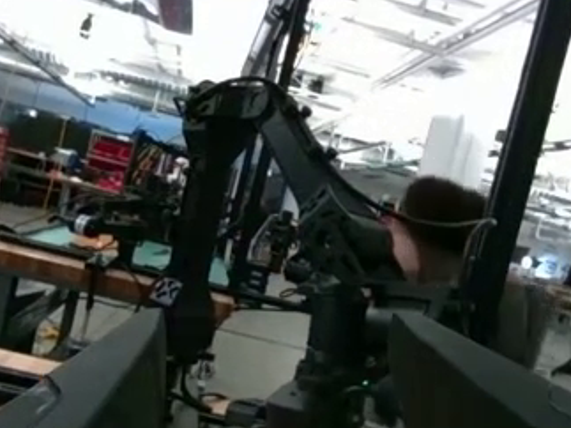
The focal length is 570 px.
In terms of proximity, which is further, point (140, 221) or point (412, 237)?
point (140, 221)

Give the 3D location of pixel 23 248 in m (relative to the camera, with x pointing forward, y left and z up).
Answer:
(1.670, 0.793, -0.104)

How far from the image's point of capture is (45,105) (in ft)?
17.419

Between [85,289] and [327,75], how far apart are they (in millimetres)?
3896

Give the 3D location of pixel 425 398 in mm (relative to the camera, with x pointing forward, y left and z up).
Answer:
(92, -22, -29)

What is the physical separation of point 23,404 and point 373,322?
0.444 metres

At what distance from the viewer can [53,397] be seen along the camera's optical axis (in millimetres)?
67

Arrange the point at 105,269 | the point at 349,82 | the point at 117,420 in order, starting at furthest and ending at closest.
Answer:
the point at 349,82, the point at 105,269, the point at 117,420

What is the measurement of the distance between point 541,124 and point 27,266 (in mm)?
1401

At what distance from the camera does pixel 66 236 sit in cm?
195.5

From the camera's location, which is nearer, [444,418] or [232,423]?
[444,418]

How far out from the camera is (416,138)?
508.9 centimetres

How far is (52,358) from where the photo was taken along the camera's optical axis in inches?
88.41

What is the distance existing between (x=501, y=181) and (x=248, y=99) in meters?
0.318

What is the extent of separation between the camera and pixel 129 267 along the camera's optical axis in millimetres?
1703

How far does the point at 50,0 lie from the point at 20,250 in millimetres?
4367

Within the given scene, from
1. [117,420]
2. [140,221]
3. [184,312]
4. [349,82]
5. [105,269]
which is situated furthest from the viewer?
[349,82]

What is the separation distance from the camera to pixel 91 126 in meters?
5.266

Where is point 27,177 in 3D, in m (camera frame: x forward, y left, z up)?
(5.208, 2.427, 0.341)

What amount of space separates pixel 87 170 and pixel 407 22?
3.051 m

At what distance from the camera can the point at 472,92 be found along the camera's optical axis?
477.3cm

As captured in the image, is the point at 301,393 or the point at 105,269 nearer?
the point at 301,393

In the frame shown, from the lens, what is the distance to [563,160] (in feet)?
16.653
